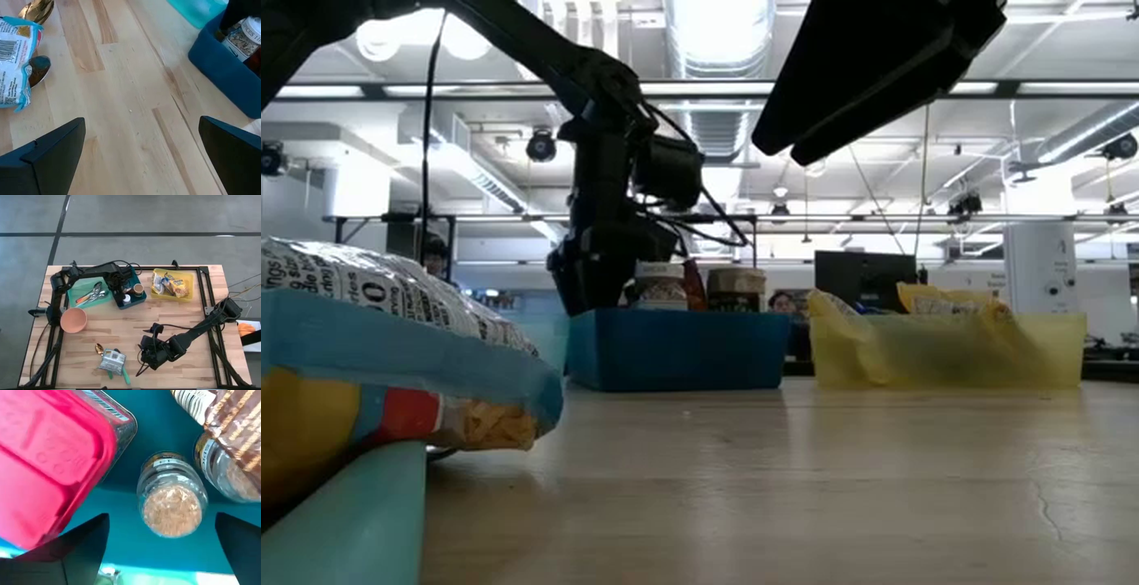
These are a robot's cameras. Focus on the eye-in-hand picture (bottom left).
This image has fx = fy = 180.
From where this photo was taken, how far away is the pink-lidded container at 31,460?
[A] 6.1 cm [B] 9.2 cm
[A] 6.1 cm
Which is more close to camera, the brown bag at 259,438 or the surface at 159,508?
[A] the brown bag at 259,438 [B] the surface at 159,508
[A] the brown bag at 259,438
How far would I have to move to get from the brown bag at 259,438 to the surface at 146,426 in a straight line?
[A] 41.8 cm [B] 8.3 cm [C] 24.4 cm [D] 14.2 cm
[B] 8.3 cm
